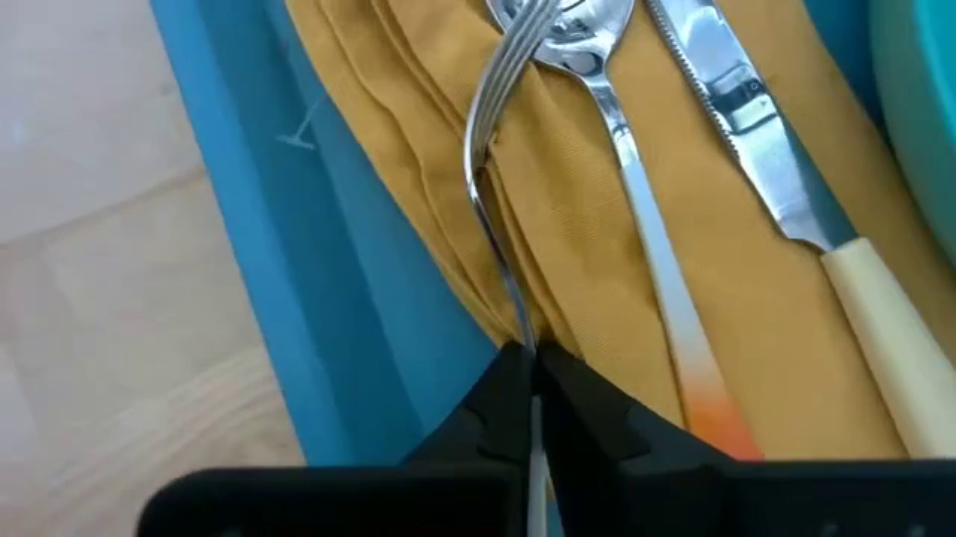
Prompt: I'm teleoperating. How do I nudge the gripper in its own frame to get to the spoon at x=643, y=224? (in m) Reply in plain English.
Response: Go 0.026 m right, 0.029 m up and 0.009 m forward.

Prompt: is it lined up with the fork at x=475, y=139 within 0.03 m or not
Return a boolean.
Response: false

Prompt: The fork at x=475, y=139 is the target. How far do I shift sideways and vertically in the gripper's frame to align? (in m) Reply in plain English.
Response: The in-plane displacement from the gripper axis to the fork at x=475, y=139 amounts to 0.012 m left and 0.047 m up.

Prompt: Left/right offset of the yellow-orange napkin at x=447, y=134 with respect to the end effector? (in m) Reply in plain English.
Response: Roughly 0.018 m left.

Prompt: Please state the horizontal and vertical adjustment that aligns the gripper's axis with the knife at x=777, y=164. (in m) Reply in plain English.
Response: Move 0.059 m right and 0.041 m up.

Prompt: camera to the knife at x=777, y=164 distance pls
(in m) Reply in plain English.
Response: Looks like 0.112 m.

